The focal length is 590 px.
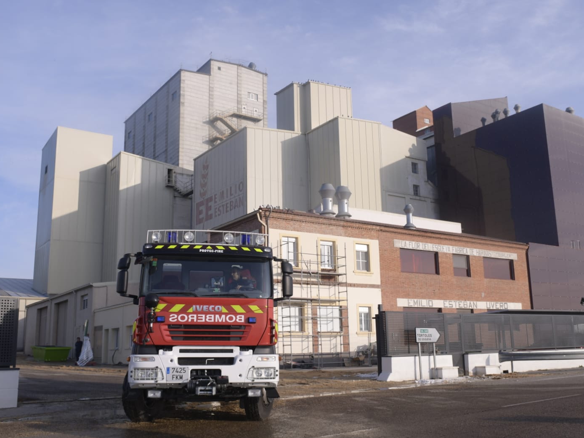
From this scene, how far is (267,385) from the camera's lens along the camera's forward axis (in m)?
9.46

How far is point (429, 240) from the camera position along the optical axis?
3378 cm

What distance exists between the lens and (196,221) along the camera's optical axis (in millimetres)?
46069

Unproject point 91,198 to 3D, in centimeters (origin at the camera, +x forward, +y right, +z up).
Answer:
(5086, -1703, 172)

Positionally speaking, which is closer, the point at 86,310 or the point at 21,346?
the point at 86,310

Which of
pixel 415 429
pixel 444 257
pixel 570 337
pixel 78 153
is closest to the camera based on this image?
pixel 415 429

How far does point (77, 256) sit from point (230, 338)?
4313cm

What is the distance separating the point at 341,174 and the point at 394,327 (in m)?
22.1

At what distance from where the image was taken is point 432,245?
1332 inches

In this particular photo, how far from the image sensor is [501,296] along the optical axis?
3611cm

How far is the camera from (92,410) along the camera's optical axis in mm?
12684

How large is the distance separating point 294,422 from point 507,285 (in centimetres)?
2960

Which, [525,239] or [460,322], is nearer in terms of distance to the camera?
[460,322]

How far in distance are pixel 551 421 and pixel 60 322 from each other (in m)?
39.6

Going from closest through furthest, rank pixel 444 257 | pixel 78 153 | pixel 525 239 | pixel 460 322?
pixel 460 322, pixel 444 257, pixel 525 239, pixel 78 153

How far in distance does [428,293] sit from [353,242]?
564 centimetres

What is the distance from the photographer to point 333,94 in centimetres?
5122

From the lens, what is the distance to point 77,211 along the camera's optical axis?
50024 millimetres

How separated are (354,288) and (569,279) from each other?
1872 cm

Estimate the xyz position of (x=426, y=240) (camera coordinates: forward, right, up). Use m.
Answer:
(33.66, 7.67, -1.22)

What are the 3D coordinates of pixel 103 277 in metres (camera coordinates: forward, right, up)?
(48.96, -15.46, -4.76)

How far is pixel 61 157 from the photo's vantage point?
166ft

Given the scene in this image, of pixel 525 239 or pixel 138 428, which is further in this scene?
pixel 525 239
